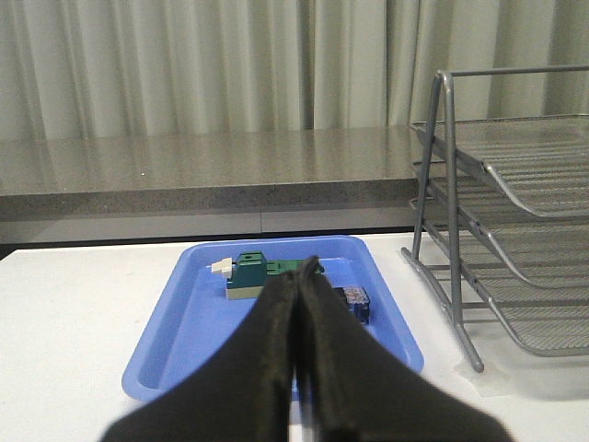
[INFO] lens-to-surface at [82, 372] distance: 0.45 metres
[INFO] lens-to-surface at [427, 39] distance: 1.22 metres
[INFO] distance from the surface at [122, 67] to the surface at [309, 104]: 0.53 metres
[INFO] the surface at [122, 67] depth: 1.27 metres
